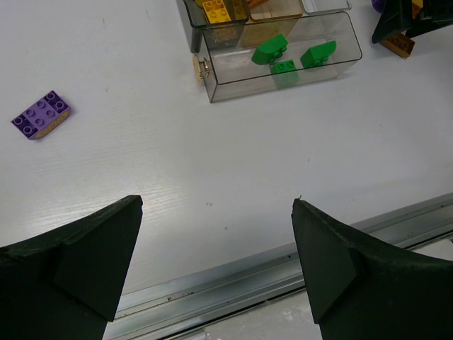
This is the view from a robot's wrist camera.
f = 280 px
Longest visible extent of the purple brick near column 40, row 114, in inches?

2.4in

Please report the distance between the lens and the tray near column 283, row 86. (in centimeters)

42.2cm

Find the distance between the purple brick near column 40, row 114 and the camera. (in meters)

0.343m

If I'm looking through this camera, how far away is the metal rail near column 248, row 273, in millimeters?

382mm

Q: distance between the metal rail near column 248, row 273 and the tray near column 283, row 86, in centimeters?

28.0cm

